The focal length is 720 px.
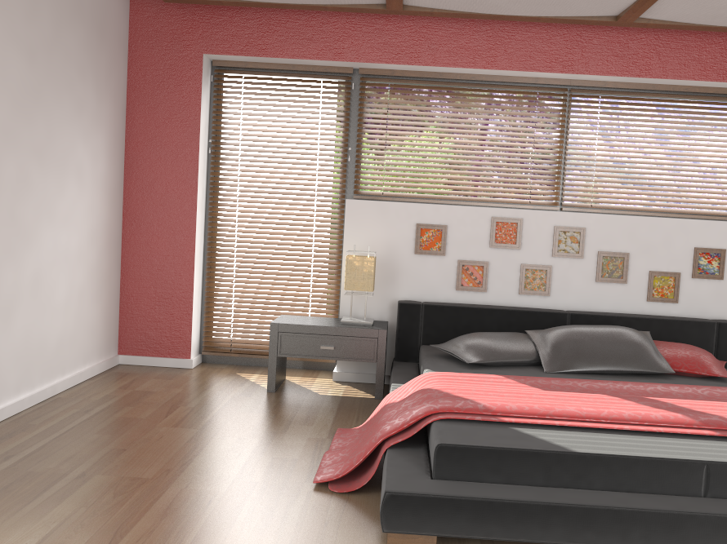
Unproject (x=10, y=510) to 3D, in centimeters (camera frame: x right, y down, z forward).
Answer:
(-120, 81, 249)

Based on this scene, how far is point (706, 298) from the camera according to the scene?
4637 millimetres

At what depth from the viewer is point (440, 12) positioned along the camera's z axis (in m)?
4.43

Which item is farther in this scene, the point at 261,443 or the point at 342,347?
the point at 342,347

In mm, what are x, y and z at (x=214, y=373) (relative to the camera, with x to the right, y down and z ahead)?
(-983, 674, 4807)

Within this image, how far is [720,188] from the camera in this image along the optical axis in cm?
485

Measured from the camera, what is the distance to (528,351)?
4.00 meters

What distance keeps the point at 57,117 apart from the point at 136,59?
1.08 m

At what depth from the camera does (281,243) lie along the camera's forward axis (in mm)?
5042

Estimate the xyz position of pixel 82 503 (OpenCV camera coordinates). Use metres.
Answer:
(-0.99, 0.82, 2.58)

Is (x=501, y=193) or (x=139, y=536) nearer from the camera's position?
(x=139, y=536)

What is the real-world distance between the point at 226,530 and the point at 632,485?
1.38 meters

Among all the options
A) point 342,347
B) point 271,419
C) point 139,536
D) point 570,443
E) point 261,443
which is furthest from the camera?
point 342,347

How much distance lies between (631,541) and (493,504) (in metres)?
0.46

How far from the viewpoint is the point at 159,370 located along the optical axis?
4.82 metres

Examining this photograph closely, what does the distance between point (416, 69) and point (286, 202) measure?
4.14ft

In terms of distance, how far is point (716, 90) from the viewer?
15.7ft

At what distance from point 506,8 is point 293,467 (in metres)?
2.85

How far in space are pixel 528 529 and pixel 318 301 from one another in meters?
2.94

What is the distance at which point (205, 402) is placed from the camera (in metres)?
4.06

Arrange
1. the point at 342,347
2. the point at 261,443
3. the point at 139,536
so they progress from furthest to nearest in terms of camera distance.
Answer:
1. the point at 342,347
2. the point at 261,443
3. the point at 139,536

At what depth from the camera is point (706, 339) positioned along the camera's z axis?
4.47 metres

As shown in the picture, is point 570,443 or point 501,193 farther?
point 501,193
